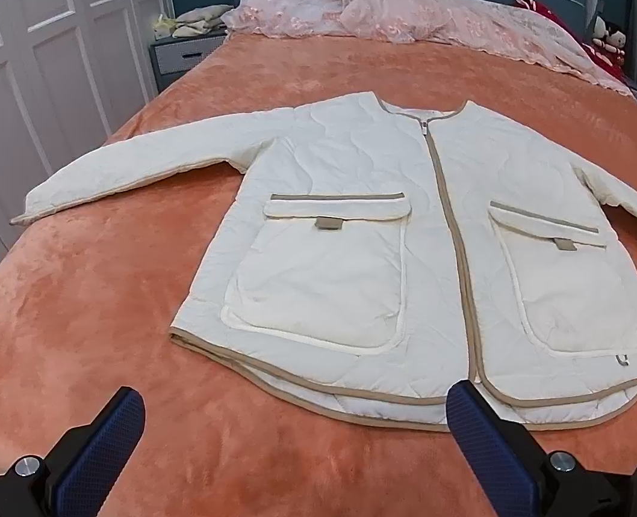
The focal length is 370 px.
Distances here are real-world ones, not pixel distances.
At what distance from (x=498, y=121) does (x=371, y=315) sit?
19.07 inches

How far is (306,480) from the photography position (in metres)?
0.224

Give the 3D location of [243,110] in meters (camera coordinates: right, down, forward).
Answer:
(-0.143, -0.291, 0.677)

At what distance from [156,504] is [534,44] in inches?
68.56

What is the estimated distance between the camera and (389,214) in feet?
1.310

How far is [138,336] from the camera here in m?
0.305

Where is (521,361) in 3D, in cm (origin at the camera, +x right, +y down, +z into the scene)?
(16.9, 8.2, 26.4)

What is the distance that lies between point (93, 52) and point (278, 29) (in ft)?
2.578

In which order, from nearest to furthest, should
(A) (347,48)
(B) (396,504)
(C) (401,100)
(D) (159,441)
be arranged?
(B) (396,504)
(D) (159,441)
(C) (401,100)
(A) (347,48)

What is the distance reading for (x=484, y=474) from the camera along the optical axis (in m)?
0.082

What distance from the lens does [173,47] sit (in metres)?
1.576

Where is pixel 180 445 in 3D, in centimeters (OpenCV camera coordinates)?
(-10.1, 13.9, 23.6)

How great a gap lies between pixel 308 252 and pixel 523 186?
1.049 feet

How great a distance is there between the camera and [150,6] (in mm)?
1508

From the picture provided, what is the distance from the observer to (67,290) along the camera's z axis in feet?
1.118

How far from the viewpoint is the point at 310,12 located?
1208 millimetres

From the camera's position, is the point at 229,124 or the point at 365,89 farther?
the point at 365,89

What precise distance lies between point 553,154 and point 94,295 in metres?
0.656

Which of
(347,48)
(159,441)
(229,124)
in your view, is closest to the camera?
(159,441)

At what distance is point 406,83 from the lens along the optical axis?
80.5cm

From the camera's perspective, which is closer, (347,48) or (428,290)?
(428,290)

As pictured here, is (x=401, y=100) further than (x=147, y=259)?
Yes

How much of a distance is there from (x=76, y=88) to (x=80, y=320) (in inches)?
51.28
